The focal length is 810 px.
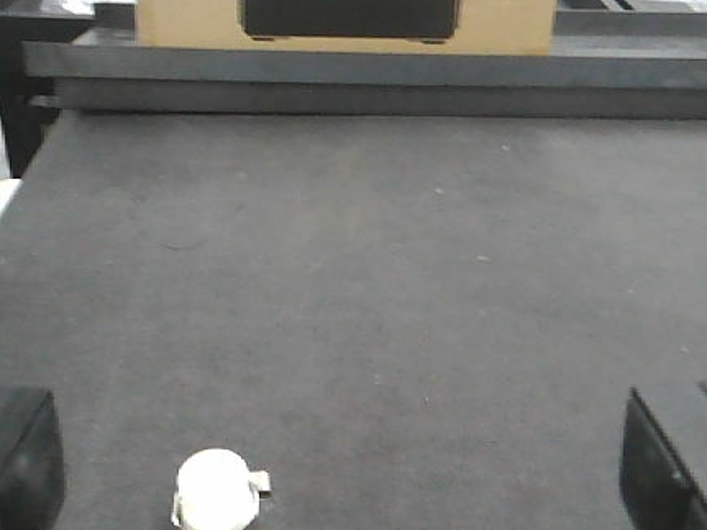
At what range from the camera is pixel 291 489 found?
497 millimetres

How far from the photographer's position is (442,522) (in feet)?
1.593

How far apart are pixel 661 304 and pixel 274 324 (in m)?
0.314

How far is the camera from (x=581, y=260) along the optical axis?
71.3cm

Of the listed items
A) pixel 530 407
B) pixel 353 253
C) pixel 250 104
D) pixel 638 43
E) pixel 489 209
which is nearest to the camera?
pixel 530 407

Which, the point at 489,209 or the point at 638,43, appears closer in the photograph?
the point at 489,209

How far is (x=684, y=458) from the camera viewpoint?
9.4cm

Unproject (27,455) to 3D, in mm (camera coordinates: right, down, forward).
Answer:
(-39, 23, 99)

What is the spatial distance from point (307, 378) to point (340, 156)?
32.7 cm

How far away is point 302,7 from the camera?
2.790ft

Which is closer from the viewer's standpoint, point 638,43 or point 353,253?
point 353,253

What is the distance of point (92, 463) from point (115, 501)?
34 millimetres

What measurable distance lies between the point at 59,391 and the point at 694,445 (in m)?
0.515

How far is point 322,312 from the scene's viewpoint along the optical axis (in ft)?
2.073

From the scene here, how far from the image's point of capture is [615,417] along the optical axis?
0.561 meters

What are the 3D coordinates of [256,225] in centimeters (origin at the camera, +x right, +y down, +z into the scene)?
(-8.7, -3.6, 72.4)

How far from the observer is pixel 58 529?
46.4 centimetres

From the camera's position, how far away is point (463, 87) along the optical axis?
2.953 ft

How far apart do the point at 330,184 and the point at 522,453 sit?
13.88 inches

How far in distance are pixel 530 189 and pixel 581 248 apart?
4.08 inches

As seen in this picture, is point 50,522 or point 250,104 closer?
point 50,522

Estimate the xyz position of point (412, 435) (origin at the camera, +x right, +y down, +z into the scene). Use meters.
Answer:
(0.038, 0.110, 0.537)

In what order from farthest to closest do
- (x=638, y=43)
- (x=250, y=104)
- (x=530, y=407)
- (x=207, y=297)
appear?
1. (x=638, y=43)
2. (x=250, y=104)
3. (x=207, y=297)
4. (x=530, y=407)
